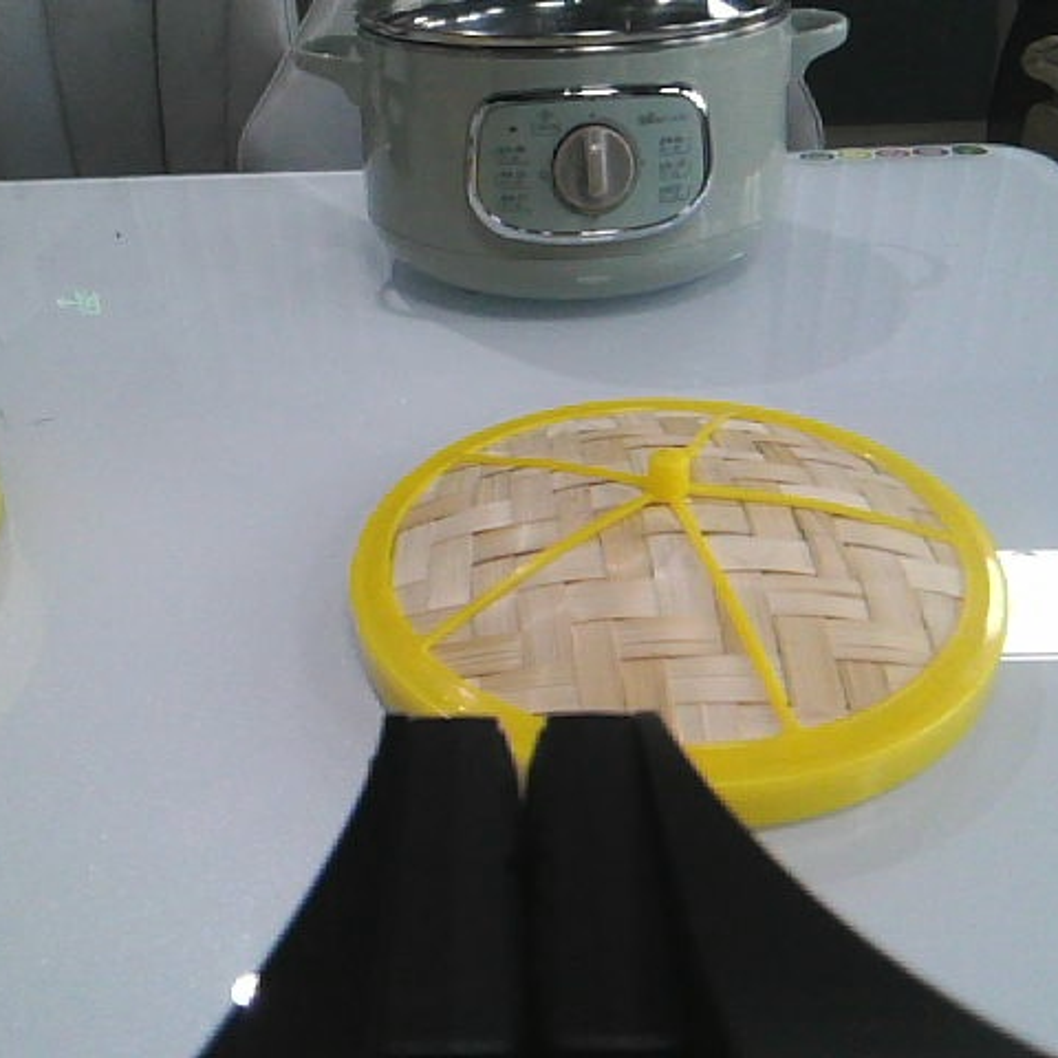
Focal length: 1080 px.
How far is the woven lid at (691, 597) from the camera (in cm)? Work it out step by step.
Physical size ≈ 21.7 cm
Opposite edges: (376, 508), (989, 681)
Size in pixels = √((989 − 376)² + (681 − 508)²) = 637 px
Depth = focal length × physical size / size in pixels = 1080 × 21.7 / 637 = 36.8 cm
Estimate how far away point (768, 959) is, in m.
0.072
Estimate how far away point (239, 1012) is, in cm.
7.1
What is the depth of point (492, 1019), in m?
0.070
